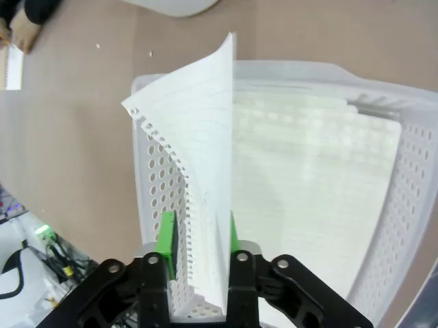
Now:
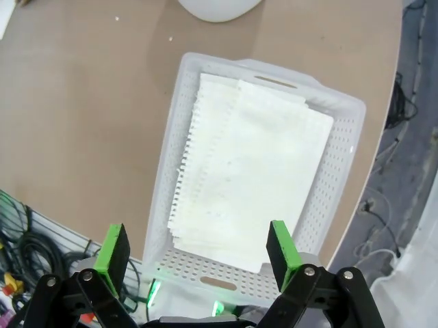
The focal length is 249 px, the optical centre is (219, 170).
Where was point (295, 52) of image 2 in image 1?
[319, 24]
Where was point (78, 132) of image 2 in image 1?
[93, 177]
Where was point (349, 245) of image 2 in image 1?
out of view
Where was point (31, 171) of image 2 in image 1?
[68, 214]
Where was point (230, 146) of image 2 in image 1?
[246, 187]
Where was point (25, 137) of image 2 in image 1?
[56, 181]
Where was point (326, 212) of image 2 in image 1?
[382, 294]
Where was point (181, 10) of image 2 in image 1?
[155, 13]
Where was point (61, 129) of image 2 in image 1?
[79, 174]
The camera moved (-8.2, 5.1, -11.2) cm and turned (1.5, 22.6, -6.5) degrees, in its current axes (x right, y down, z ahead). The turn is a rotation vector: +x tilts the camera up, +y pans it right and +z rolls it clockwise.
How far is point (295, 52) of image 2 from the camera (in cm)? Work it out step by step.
Match in image 1: (319, 24)
Lens distortion: too large to triangulate
Depth ≈ 30.5 cm
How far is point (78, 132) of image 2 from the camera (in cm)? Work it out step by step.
Match in image 1: (93, 177)
Lens distortion: too large to triangulate
Depth ≈ 35.8 cm
